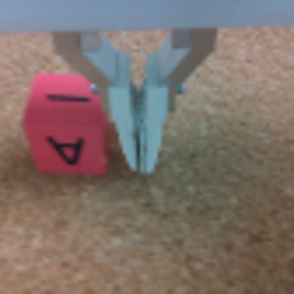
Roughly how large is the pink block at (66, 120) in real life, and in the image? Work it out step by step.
Actual span ~ 4.6 cm
Edges: (66, 75), (66, 169)
Span in the image = 169 - 75 = 94 px
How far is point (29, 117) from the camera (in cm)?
16.4
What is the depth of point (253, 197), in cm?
18.5
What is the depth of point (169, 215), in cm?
17.7
